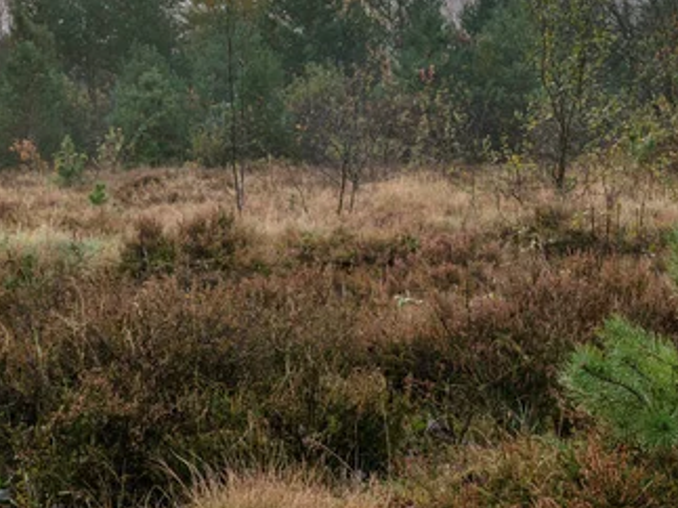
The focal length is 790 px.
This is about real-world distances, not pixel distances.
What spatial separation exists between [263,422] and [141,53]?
25.0 m

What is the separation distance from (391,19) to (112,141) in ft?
45.8

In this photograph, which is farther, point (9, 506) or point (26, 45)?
point (26, 45)

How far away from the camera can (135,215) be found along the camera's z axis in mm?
10414

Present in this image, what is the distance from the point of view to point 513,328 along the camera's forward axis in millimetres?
4930

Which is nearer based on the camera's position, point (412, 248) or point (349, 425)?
point (349, 425)

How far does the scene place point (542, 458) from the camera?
3.19 meters

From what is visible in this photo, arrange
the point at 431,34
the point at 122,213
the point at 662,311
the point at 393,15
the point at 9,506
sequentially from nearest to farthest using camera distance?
1. the point at 9,506
2. the point at 662,311
3. the point at 122,213
4. the point at 431,34
5. the point at 393,15

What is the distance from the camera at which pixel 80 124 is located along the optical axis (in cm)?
2798

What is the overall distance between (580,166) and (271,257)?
19.0 ft

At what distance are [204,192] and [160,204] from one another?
228 cm

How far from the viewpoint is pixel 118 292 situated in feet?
19.3

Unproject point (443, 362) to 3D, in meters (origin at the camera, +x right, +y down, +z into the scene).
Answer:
(0.63, 0.64, 4.77)

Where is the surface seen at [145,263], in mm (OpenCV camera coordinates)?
(-1765, 71, 7524)

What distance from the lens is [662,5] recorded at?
20.5 m

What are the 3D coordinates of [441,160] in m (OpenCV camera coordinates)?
(2.62, -2.38, 19.78)

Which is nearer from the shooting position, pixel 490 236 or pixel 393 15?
pixel 490 236

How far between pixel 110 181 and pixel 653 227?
13399mm

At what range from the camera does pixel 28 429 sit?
412cm

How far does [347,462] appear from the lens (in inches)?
153

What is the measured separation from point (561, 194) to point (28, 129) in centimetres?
2091

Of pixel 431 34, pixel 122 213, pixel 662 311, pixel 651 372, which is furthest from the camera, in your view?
pixel 431 34

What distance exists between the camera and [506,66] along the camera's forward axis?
77.5ft
